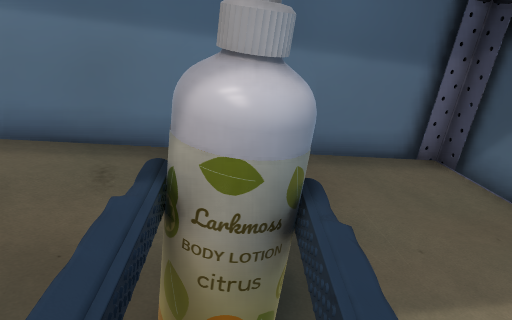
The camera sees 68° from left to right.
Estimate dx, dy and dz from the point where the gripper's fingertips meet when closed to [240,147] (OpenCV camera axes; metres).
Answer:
(0.005, -0.015, -0.046)

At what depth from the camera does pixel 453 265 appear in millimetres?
311

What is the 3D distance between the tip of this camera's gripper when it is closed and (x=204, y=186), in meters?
0.040

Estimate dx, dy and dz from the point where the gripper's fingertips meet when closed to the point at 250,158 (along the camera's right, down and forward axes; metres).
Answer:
(0.008, -0.012, -0.045)

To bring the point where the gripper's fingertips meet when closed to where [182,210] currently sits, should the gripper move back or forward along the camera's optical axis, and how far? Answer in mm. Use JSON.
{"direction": "back", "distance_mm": 31}

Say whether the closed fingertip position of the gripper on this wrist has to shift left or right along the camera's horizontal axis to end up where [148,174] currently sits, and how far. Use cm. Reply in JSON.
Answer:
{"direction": "left", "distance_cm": 3.1}

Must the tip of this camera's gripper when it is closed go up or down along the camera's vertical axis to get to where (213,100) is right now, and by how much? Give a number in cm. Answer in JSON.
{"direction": "up", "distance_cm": 3.0}

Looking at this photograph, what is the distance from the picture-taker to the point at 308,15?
0.467 m

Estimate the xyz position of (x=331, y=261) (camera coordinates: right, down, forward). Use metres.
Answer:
(0.022, 0.029, 0.111)

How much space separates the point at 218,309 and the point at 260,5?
0.109m

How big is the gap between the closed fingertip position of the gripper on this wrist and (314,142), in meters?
0.384

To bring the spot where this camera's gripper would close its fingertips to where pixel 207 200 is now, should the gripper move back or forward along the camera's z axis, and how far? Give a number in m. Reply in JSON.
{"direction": "back", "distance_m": 0.038}

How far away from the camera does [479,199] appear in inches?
18.00

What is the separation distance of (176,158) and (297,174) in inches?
1.69

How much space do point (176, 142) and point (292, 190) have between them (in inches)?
1.74

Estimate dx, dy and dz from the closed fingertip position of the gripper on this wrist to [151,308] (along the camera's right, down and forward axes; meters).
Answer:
(-0.050, 0.073, 0.051)

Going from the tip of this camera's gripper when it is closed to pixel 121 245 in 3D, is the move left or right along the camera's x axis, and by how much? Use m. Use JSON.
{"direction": "left", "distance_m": 0.026}

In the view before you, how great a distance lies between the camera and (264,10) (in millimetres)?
119

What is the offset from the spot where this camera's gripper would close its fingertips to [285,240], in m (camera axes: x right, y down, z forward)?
(0.021, 0.020, -0.020)

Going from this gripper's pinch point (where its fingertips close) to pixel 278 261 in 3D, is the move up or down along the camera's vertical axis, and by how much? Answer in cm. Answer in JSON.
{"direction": "down", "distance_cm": 2.8}
